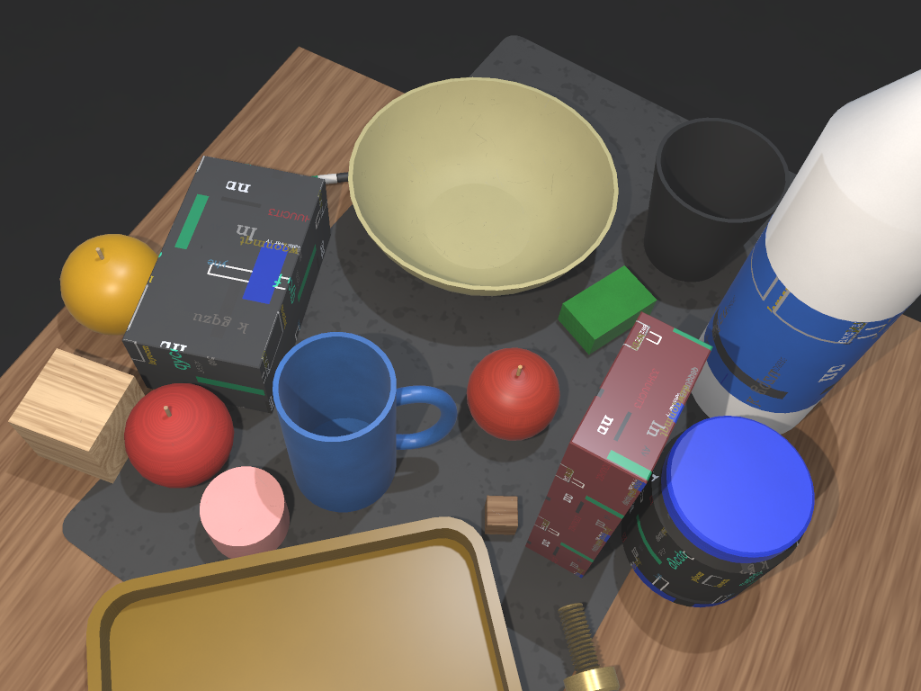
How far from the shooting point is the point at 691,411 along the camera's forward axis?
62.5 cm

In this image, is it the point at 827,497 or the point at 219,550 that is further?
the point at 827,497

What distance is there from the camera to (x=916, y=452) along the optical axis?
622mm

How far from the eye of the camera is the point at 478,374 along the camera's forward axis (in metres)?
0.577

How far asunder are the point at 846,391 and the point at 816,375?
0.122m

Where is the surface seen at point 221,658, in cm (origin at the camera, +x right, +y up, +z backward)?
(-13.8, -18.1, -52.5)

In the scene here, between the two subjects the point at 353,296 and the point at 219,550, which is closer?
the point at 219,550

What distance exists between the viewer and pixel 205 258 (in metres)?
0.582

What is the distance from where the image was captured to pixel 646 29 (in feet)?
5.582

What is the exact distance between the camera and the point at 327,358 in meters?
0.527

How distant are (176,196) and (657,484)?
1.371 ft

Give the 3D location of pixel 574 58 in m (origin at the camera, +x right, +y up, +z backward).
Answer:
(0.207, 0.523, -1.653)

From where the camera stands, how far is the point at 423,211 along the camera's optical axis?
0.687 m

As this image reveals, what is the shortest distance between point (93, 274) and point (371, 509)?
9.11 inches

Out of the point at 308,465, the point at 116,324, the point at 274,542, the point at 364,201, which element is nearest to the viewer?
the point at 308,465

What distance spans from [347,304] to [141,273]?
14.1 cm

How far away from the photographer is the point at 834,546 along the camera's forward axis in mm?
585
